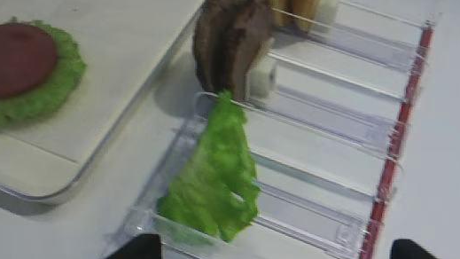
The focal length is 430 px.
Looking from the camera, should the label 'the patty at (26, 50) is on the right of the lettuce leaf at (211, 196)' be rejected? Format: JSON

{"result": "yes"}

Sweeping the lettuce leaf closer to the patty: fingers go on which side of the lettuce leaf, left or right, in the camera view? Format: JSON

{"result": "right"}

